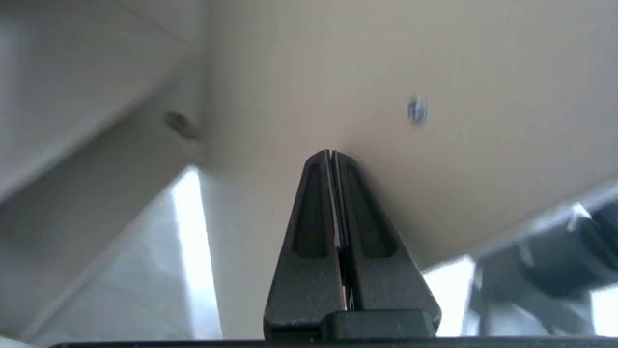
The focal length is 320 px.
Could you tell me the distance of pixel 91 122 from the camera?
0.357 meters

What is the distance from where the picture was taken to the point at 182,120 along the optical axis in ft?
1.879

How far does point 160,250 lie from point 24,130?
0.420m

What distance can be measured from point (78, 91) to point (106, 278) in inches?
16.60

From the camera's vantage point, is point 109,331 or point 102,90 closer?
point 102,90

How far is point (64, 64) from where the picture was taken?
380 mm

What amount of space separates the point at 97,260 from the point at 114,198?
0.116 meters

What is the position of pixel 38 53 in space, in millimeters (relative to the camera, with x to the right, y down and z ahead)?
(-328, -150, 377)

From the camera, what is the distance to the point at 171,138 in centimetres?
62.6

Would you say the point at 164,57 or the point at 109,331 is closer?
the point at 164,57

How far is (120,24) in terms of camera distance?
441mm

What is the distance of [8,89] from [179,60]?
19.0 centimetres

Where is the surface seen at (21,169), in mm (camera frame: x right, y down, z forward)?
(-283, -8, 306)

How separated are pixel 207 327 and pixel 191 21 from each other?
22.21 inches

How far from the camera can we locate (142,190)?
0.613 meters

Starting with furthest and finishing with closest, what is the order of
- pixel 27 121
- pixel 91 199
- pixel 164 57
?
1. pixel 91 199
2. pixel 164 57
3. pixel 27 121

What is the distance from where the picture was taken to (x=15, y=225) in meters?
0.509

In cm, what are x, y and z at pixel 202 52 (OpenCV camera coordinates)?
(-14.5, -17.1, 42.7)

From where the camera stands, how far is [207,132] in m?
0.536

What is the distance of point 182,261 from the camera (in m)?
0.692

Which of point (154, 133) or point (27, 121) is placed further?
point (154, 133)

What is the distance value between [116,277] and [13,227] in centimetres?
19.8

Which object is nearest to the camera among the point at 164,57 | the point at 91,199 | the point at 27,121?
the point at 27,121
